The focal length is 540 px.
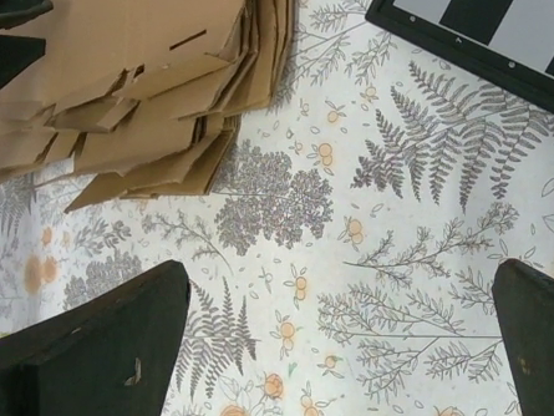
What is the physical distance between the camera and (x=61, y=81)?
0.59m

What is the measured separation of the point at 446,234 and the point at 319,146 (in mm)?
116

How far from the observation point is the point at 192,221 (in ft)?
1.55

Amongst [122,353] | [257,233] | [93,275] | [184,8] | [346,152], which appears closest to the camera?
[122,353]

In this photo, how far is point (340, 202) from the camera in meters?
0.37

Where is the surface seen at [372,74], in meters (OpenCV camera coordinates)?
(0.064, -0.089, 0.354)

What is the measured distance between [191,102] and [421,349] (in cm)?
25.5

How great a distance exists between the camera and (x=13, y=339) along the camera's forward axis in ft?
0.32

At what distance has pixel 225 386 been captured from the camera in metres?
0.44

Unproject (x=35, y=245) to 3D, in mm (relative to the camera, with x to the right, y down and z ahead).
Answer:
(-281, 44, 669)

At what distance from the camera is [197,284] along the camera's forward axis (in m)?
0.47

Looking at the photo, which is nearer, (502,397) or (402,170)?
(502,397)

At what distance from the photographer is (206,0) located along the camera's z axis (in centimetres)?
43.4

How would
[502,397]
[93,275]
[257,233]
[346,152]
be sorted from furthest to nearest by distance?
[93,275]
[257,233]
[346,152]
[502,397]

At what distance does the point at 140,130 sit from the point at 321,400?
0.27 m

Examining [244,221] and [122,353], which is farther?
[244,221]

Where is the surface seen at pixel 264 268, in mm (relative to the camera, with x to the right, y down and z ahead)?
(-8, 46, 414)

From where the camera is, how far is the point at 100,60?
1.789 ft

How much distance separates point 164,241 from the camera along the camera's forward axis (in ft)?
1.64

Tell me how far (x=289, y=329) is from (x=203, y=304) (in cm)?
9.6

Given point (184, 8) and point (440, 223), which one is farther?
point (184, 8)

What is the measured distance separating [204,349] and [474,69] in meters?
0.31

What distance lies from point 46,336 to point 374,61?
0.997 ft
